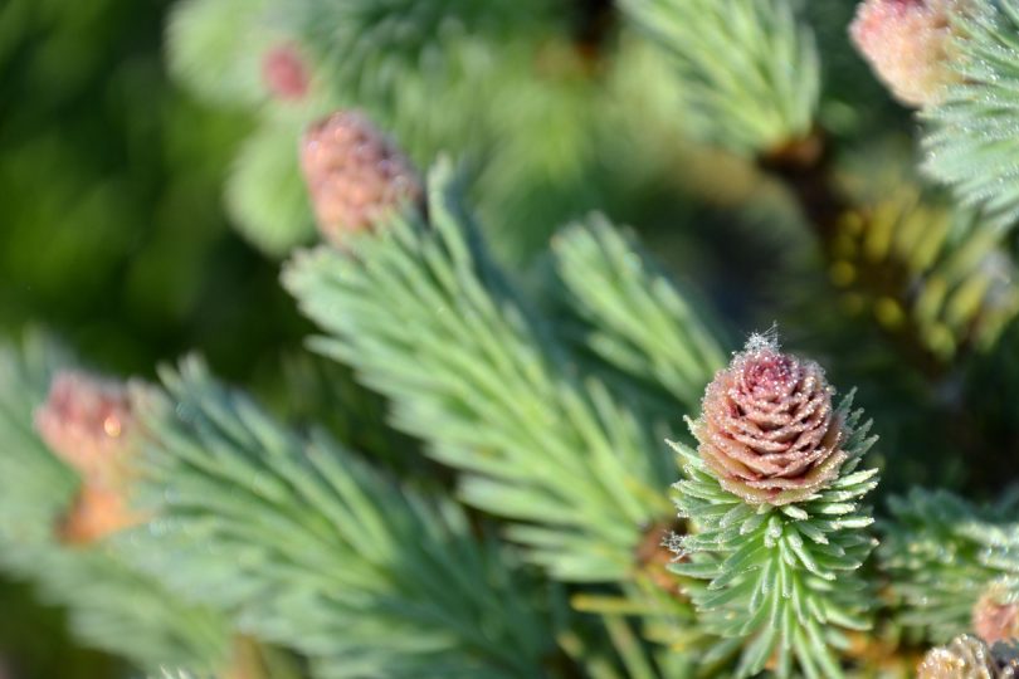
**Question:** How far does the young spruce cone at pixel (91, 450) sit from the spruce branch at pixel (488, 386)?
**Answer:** Around 6.1 centimeters

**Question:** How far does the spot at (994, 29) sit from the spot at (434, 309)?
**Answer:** Around 8.4 centimeters

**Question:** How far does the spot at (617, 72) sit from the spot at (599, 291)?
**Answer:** Around 10.2 centimeters

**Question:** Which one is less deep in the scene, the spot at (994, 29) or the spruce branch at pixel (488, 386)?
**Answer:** The spot at (994, 29)

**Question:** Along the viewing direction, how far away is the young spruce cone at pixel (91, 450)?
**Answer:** Around 27.4 centimeters

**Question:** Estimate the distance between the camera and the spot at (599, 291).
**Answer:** Around 27.3 centimeters

